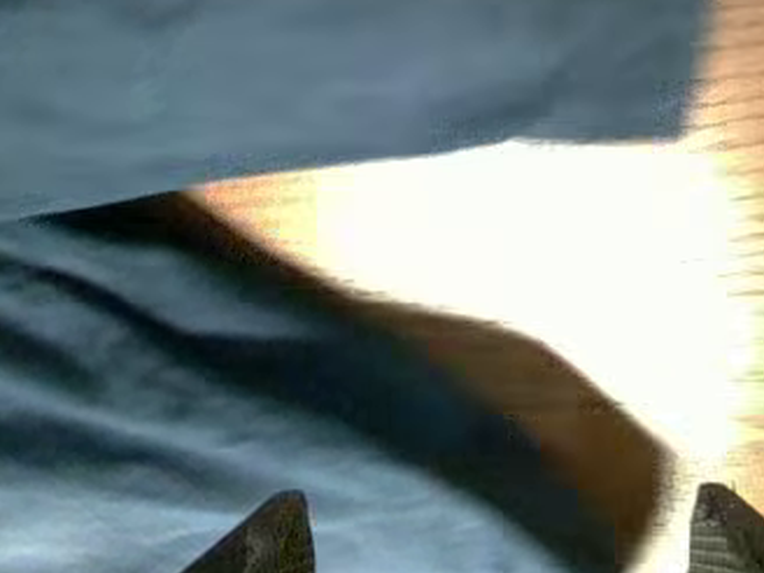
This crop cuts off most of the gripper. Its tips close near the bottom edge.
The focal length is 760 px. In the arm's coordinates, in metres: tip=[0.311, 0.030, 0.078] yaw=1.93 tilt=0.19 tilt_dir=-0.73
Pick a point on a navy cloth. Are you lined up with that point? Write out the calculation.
Navy cloth: at (75, 31)
Where the gripper would land: (565, 229)
Offset right in the image ≈ -0.113 m
Offset up in the image ≈ 0.040 m
Image right, in the arm's axes = (cos(yaw), sin(yaw)) = (cos(1.93), sin(1.93)) = (-0.352, 0.936)
Image up, in the arm's axes = (-sin(yaw), cos(yaw)) = (-0.936, -0.352)
Move = offset right × image right + offset up × image up = -0.113 × (-0.352, 0.936) + 0.040 × (-0.936, -0.352) = (0.002, -0.120) m
New position = tip + move = (0.311, 0.030) + (0.002, -0.120) = (0.313, -0.090) m
Distance to move = √(0.002² + (-0.120)²) = 0.120 m
Lined up (within 0.02 m)? 0.120 ≥ 0.02, so no
